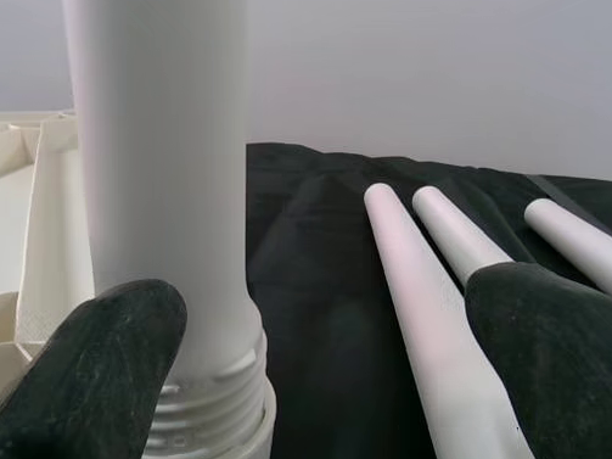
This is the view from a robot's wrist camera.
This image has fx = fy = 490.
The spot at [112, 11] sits 9.3 cm from the camera.
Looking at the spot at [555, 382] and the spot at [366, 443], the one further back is the spot at [366, 443].
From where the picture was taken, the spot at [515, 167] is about 58.3 cm away.
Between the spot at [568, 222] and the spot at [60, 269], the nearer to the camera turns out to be the spot at [60, 269].
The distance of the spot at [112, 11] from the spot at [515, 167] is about 56.5 cm.
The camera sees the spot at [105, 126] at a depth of 10.1 cm.
